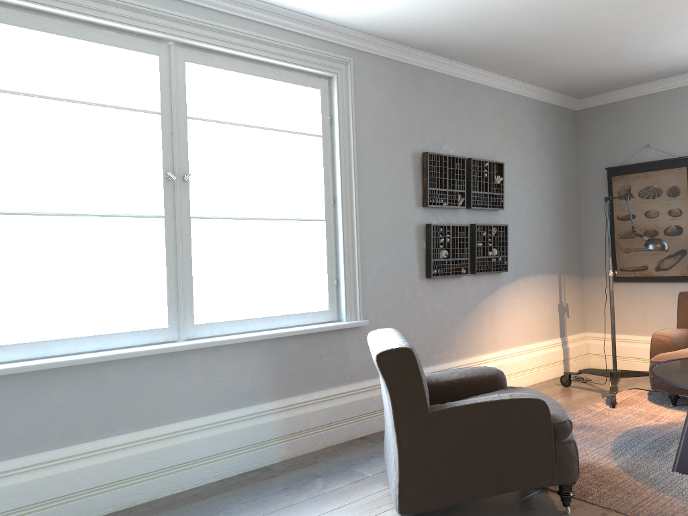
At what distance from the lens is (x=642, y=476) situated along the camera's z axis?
3080 millimetres

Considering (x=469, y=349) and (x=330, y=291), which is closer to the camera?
(x=330, y=291)

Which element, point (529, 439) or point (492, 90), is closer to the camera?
point (529, 439)

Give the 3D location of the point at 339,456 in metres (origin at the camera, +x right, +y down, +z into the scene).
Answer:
(-0.03, 1.23, 3.61)

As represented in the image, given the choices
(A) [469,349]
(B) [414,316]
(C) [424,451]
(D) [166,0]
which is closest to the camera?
(C) [424,451]

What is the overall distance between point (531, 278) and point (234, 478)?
3.37 meters

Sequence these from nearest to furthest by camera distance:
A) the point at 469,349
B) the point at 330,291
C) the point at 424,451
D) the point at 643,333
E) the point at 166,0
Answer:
the point at 424,451 → the point at 166,0 → the point at 330,291 → the point at 469,349 → the point at 643,333

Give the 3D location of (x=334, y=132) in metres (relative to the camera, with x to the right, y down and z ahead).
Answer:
(-0.06, -0.82, 4.01)

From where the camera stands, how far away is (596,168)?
6021 millimetres

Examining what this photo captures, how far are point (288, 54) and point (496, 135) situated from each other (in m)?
2.25

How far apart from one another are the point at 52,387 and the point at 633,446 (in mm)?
3185

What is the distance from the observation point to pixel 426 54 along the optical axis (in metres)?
4.52

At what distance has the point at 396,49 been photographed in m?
4.34

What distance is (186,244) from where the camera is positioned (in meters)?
3.29

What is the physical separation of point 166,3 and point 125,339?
1811 millimetres

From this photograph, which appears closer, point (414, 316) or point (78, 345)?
point (78, 345)

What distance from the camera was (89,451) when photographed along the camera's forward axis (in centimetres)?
285

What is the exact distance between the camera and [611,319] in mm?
4854

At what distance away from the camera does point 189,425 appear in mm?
3205

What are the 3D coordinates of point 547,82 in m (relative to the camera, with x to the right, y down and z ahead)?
(1.86, -1.56, 5.42)

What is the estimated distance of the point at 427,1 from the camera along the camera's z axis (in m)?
3.61

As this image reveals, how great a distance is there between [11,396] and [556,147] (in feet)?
16.8

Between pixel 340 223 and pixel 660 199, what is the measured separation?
3.35 m
